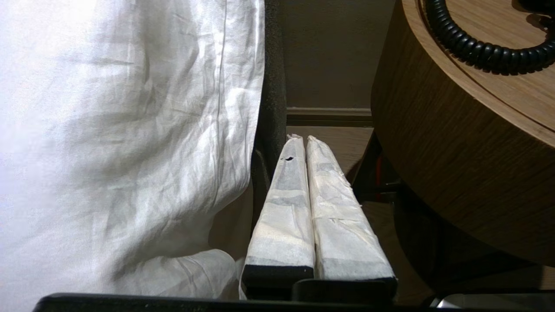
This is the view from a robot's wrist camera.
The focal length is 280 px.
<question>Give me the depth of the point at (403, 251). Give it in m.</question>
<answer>0.728m</answer>
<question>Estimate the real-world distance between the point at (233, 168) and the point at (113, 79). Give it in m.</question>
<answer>0.110m</answer>
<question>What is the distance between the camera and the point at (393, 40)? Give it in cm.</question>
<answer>29.5cm</answer>
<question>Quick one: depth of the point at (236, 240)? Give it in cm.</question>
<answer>38.2cm</answer>
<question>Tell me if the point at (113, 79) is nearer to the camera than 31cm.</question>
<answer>yes</answer>
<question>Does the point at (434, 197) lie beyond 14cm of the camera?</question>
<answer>yes</answer>
